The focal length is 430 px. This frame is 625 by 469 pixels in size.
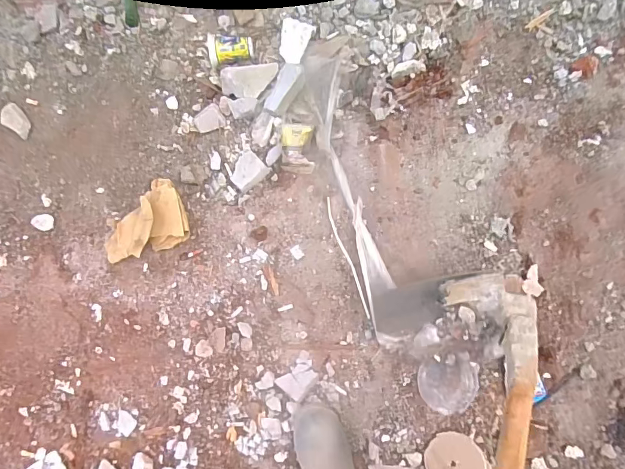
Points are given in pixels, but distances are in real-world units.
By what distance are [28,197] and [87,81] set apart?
11.87 inches

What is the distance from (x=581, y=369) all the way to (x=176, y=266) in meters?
0.816

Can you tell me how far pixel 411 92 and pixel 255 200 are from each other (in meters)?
0.391

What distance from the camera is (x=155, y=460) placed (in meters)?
0.865

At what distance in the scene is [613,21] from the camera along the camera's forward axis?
0.871 meters

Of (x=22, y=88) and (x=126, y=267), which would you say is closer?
(x=126, y=267)

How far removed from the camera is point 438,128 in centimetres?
87.5

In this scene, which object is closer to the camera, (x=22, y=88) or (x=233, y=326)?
(x=233, y=326)

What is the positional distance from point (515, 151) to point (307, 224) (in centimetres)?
43.1

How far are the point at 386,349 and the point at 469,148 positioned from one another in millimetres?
426

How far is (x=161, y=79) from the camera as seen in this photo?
961 mm

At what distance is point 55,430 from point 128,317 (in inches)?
11.44

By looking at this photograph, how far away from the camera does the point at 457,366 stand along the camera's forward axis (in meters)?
0.844

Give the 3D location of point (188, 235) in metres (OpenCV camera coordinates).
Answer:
(-0.252, 0.003, 0.864)

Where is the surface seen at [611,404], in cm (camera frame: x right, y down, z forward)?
(55.6, 31.7, 84.7)

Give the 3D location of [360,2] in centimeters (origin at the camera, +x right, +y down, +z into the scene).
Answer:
(9.7, -47.9, 90.1)

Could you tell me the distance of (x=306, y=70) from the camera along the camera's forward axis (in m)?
0.910

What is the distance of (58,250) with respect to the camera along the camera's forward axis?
0.923 meters

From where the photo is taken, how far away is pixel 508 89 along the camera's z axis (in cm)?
87.7

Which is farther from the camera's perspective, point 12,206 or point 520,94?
point 12,206

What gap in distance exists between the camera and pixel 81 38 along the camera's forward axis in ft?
3.200
